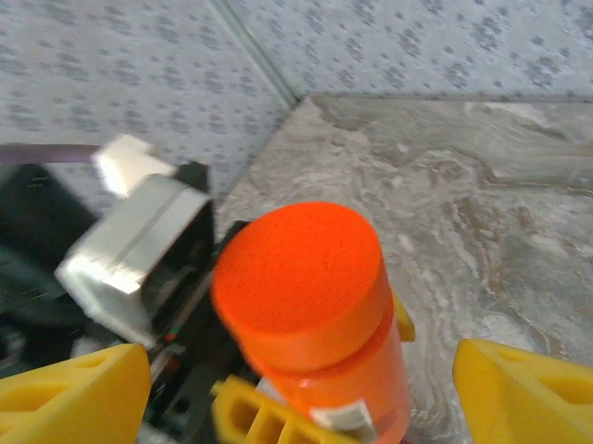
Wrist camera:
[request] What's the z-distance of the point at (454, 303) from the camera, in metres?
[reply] Around 0.401 m.
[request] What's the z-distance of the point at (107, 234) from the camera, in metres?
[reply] Around 0.105 m.
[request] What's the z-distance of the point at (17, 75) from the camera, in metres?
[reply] Around 0.571 m.
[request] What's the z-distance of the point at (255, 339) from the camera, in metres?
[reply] Around 0.090 m.
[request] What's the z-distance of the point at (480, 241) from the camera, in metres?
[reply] Around 0.423 m.
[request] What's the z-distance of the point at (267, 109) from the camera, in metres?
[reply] Around 0.874 m.
